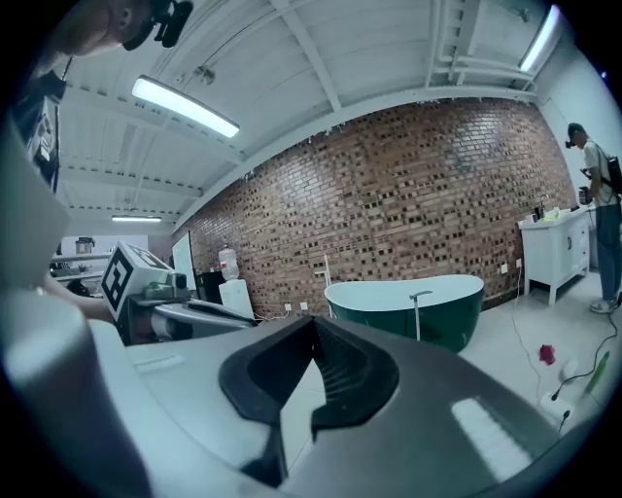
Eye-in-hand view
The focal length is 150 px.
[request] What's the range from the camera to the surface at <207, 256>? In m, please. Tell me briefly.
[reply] 2.53 m or so.
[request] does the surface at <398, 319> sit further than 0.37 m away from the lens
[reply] Yes.
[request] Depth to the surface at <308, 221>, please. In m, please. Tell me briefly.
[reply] I'd say 1.66 m.
